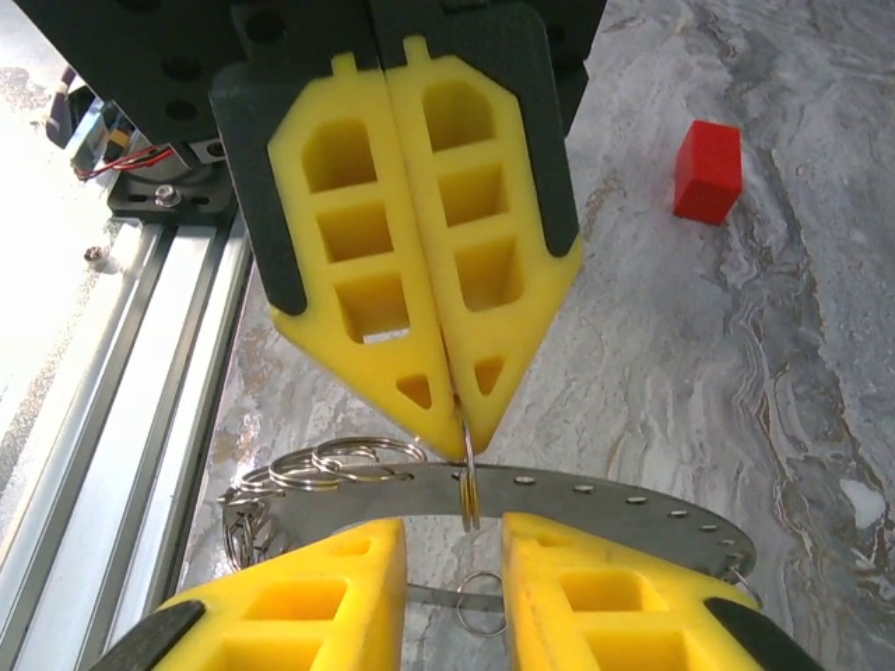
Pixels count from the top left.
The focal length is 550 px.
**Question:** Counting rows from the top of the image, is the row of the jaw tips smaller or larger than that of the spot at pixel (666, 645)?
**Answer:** smaller

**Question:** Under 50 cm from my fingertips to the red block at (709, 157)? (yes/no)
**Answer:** yes

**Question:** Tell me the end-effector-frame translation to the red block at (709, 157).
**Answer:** 15.5 cm to the right / 3.1 cm up / 26.8 cm forward

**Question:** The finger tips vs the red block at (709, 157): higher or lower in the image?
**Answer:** lower

